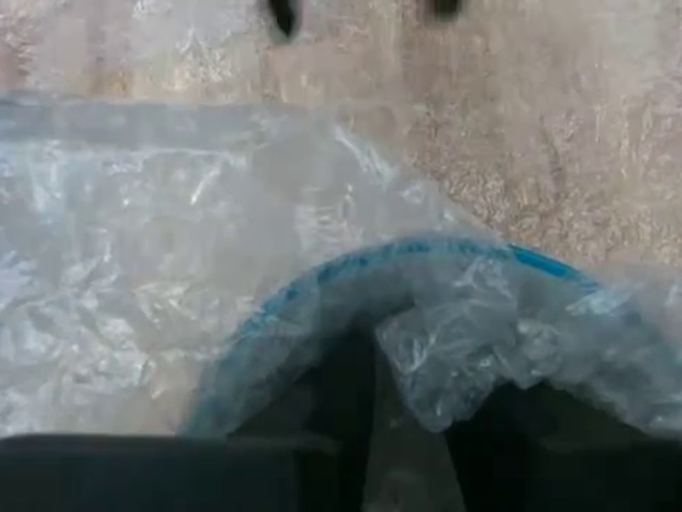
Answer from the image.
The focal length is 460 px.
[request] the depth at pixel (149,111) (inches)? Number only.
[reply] 7.3
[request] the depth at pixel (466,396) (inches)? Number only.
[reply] 3.1
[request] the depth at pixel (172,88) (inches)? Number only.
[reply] 7.4
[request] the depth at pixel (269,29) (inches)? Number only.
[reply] 7.3
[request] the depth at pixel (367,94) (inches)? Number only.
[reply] 6.9
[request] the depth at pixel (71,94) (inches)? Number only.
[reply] 7.5
